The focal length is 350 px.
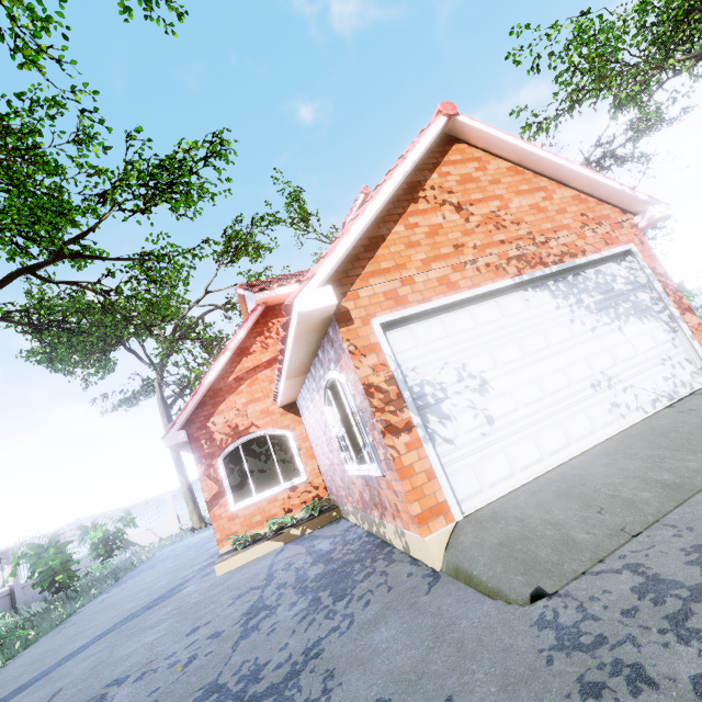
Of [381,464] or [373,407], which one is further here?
[381,464]

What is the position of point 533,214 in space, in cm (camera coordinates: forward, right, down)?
(583, 303, -227)

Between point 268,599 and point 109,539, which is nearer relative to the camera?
point 268,599

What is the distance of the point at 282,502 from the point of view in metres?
9.05

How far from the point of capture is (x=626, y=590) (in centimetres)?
239

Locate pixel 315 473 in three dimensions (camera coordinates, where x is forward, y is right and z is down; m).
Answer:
(9.45, -0.96, 3.29)

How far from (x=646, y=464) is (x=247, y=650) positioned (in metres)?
4.74

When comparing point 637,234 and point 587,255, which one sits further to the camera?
point 637,234

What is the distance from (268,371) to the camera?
10047 mm

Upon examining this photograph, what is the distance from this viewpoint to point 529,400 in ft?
15.7

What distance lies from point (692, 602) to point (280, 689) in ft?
9.78

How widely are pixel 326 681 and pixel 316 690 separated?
0.30ft

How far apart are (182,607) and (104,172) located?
45.4 ft

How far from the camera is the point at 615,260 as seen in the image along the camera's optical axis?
609 cm

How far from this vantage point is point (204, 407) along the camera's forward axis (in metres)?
9.36

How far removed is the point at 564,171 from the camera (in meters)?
6.06

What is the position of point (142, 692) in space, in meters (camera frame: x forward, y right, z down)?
(3.71, -2.21, 3.61)

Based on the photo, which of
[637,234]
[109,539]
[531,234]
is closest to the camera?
[531,234]

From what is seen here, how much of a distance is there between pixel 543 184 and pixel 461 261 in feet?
8.35

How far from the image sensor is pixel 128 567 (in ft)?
46.9

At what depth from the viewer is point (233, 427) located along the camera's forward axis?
9359 mm

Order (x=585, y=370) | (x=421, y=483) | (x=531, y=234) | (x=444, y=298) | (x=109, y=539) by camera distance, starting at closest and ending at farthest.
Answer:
(x=421, y=483) < (x=444, y=298) < (x=585, y=370) < (x=531, y=234) < (x=109, y=539)

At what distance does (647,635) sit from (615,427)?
12.0ft
